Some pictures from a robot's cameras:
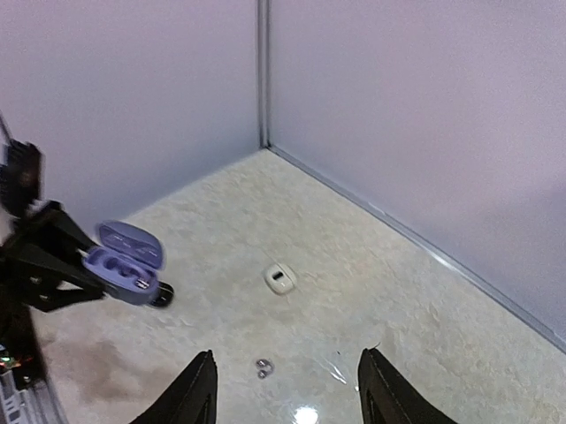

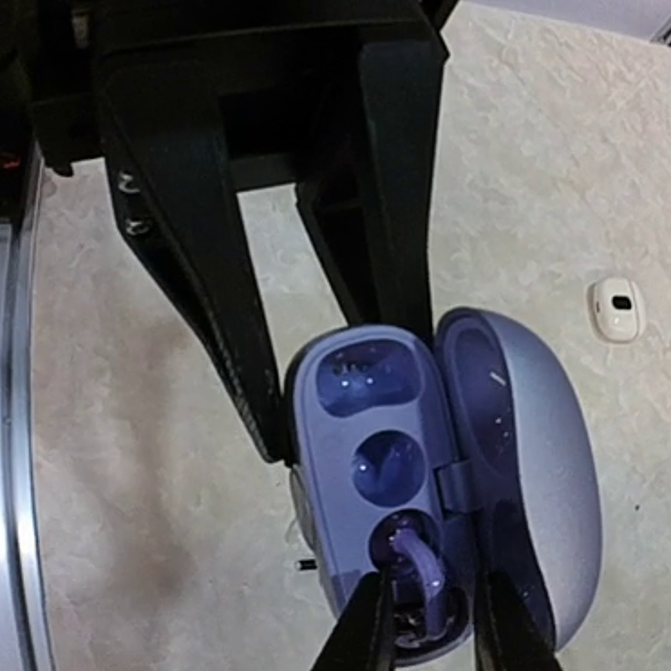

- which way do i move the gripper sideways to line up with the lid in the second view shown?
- right
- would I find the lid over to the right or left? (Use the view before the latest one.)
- left
